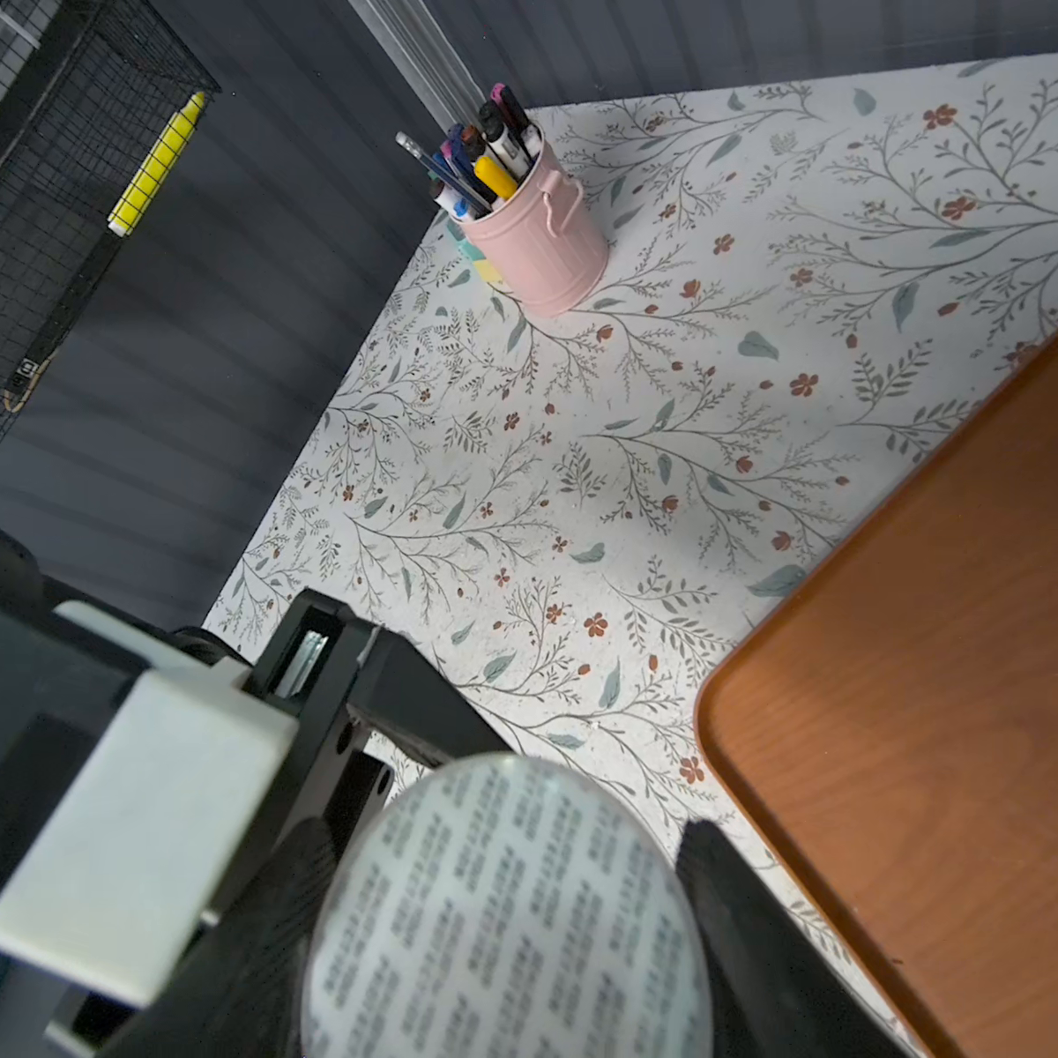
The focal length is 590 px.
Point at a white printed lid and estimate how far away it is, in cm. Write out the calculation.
Pixel: (508, 935)
Edges: (325, 905), (688, 905)
Size in pixels = 688 - 325 = 363 px
Actual size ≈ 4.4 cm
Depth = focal length × actual size / size in pixels = 590 × 4.4 / 363 = 7.2 cm
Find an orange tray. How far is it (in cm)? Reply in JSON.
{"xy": [1043, 733], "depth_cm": 26.0}
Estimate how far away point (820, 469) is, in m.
0.360
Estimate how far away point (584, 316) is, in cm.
52.1
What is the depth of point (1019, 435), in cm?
30.3
